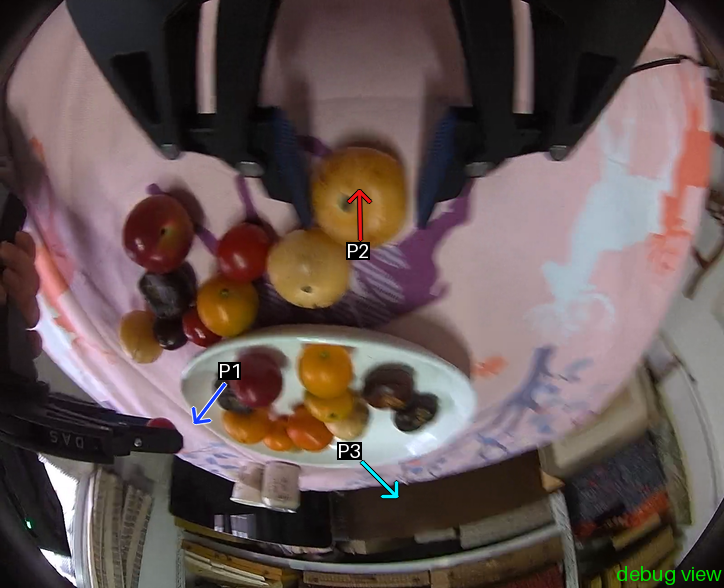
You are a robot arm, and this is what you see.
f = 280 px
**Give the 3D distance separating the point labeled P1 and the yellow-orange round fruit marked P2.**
0.376 metres.

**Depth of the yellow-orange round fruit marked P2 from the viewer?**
0.101 metres.

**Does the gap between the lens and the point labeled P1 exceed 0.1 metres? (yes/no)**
Yes.

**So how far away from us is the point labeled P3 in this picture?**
0.892 metres.

